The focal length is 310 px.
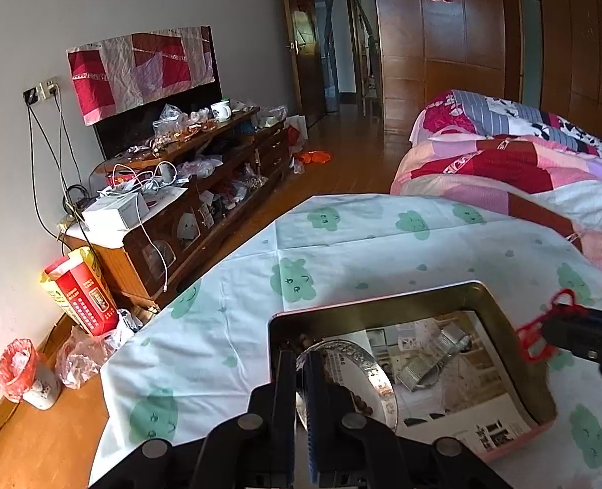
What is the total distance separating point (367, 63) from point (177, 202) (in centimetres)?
413.6

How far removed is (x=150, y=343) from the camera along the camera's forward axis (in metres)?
0.274

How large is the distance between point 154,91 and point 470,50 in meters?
2.609

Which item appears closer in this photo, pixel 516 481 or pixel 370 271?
pixel 516 481

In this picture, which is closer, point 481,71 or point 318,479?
point 318,479

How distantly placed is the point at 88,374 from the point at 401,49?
3284mm

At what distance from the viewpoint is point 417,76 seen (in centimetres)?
248.3

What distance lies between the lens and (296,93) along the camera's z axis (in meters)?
2.946

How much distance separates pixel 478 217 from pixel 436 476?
427 mm

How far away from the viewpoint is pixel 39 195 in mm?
916

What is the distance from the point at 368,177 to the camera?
2.087 metres

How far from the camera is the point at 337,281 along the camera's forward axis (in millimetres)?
334

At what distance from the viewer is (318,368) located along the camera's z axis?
0.328 feet

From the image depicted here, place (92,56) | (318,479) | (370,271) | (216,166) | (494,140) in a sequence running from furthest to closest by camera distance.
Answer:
1. (216,166)
2. (92,56)
3. (494,140)
4. (370,271)
5. (318,479)

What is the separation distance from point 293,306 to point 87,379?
41.66 inches

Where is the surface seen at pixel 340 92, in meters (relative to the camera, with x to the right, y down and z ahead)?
(0.646, -2.546, 4.664)

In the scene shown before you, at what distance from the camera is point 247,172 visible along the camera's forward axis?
172.8 centimetres

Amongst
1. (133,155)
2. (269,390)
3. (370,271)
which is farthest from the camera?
(133,155)

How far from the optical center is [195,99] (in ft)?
5.060

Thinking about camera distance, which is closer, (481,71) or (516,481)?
(516,481)

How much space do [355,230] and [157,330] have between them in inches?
10.67

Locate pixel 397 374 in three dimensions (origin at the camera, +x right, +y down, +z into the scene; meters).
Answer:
(0.080, 0.105, 0.227)

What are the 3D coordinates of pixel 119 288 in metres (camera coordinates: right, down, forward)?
(-0.768, 0.169, 1.129)
